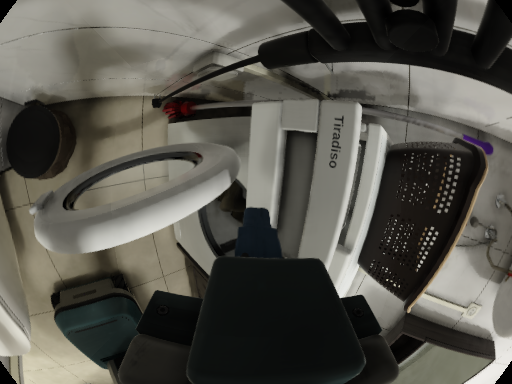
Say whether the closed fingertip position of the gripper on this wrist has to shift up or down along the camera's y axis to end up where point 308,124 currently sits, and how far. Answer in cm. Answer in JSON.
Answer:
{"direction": "up", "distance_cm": 8.1}

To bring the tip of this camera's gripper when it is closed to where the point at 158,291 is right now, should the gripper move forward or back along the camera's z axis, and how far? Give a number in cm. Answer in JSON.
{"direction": "back", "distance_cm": 11.3}

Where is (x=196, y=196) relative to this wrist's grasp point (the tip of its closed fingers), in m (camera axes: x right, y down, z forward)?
(-0.067, -0.017, 0.031)

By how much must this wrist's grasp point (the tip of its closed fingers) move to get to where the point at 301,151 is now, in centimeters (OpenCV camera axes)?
(4.6, -6.3, 1.3)

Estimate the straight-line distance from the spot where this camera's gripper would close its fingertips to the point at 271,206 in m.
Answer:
0.039

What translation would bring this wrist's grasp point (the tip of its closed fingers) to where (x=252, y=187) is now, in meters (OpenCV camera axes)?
(-0.004, -0.027, 0.050)

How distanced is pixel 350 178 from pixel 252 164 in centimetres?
11.1

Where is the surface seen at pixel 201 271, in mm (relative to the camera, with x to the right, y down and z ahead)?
(-250, 365, 769)

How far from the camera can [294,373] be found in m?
0.018

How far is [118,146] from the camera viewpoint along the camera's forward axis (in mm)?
618

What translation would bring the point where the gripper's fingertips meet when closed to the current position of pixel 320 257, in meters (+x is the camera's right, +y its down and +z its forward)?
(0.063, 0.043, -0.001)

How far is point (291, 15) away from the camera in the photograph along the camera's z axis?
6.22 inches

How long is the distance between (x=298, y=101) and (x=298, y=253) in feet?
0.504

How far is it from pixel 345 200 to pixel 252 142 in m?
0.118

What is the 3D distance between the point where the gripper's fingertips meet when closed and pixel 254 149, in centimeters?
7.8

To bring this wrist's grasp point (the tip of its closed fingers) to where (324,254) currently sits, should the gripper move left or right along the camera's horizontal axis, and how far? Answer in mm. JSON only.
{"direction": "right", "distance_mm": 66}

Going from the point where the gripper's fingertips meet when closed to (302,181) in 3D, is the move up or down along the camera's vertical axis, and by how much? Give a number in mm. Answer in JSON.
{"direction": "up", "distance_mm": 32}

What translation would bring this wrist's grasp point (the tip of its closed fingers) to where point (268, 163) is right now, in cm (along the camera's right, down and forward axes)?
(1.3, -5.2, 2.6)

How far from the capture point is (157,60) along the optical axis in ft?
0.972

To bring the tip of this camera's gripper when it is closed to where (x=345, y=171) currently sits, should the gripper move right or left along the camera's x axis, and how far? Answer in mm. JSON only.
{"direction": "right", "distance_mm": 72}
